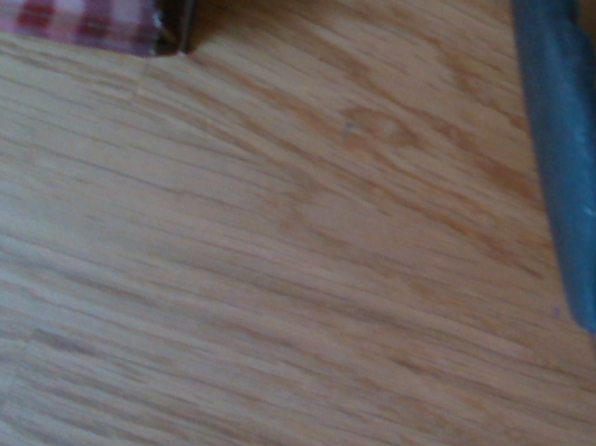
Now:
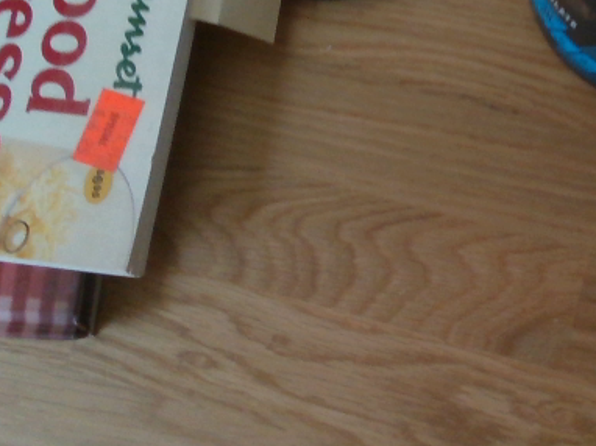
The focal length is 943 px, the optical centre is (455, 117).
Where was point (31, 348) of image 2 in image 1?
[64, 61]
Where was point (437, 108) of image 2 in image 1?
out of view
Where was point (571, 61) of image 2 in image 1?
out of view
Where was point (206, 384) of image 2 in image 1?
[392, 173]
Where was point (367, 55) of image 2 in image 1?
out of view
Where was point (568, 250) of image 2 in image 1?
out of view
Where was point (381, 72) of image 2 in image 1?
out of view
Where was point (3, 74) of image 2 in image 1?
out of view
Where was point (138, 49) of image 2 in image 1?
out of view
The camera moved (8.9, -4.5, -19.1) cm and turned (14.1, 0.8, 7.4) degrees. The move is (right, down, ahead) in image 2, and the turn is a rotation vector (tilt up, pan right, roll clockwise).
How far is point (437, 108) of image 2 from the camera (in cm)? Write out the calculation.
Match in image 1: out of view, so can't triangulate
Estimated depth ≈ 41.2 cm
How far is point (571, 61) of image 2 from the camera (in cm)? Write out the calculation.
Match in image 1: out of view, so can't triangulate
Estimated depth ≈ 39.5 cm
